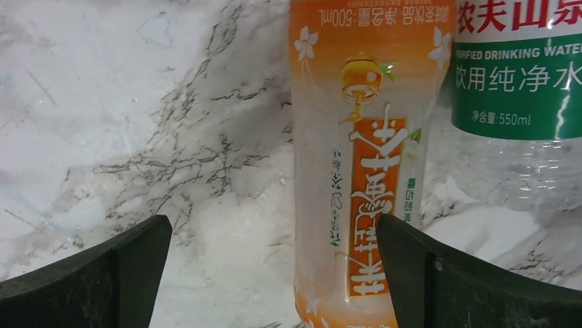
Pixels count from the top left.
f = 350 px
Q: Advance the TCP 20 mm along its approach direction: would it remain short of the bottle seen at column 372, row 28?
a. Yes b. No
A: a
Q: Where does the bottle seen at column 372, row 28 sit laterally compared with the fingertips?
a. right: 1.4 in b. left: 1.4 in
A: a
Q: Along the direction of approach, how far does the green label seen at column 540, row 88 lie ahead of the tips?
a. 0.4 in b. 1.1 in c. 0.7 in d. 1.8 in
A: b
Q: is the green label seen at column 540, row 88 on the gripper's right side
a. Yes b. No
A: a
